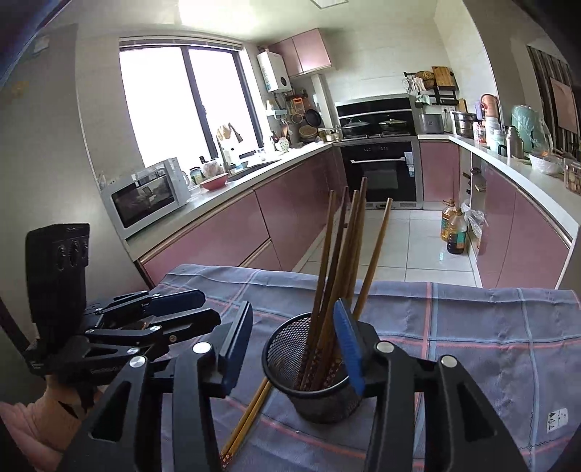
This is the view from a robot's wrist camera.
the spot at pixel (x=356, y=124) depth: 2.07 m
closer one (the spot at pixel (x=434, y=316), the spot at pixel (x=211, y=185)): the spot at pixel (x=434, y=316)
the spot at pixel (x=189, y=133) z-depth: 1.46 m
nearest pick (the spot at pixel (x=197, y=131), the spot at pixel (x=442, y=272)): the spot at pixel (x=442, y=272)
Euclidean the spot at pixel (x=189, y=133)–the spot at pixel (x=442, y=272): 2.15 m
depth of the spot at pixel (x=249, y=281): 0.44 m
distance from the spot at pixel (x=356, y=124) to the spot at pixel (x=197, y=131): 1.62 m
